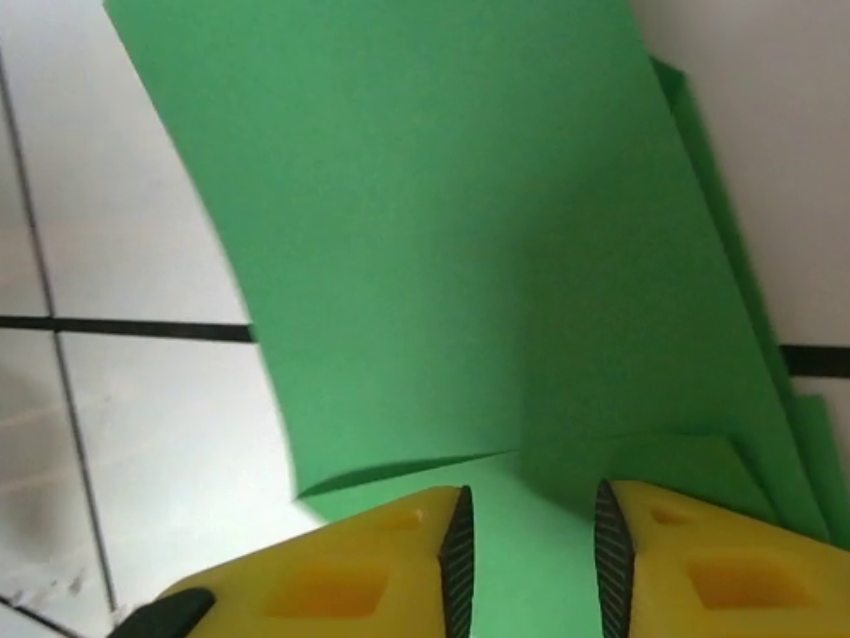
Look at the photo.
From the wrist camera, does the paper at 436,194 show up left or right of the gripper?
left

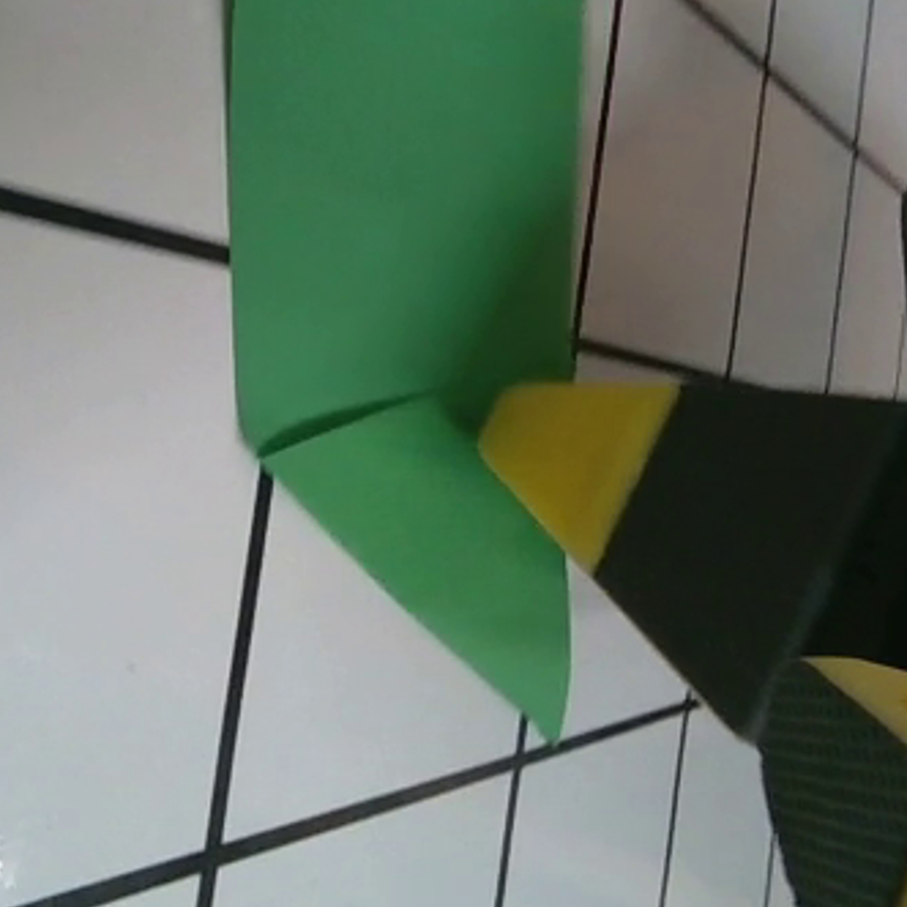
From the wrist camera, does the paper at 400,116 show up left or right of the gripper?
right

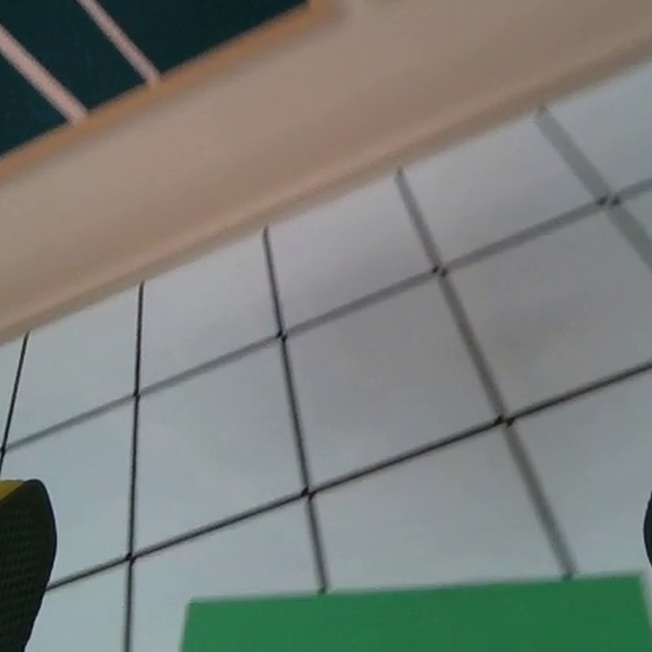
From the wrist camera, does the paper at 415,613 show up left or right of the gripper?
right

